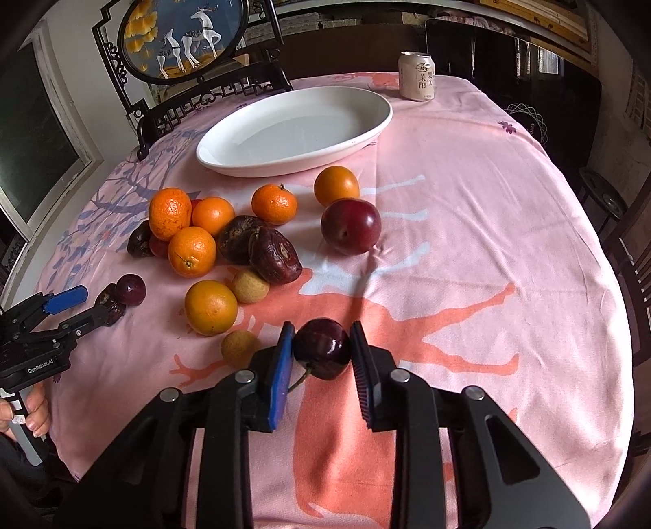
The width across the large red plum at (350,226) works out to 41 millimetres.
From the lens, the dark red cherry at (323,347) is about 104 millimetres away.
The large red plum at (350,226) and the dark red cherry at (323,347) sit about 81 millimetres from each other.
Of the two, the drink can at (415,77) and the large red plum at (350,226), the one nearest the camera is the large red plum.
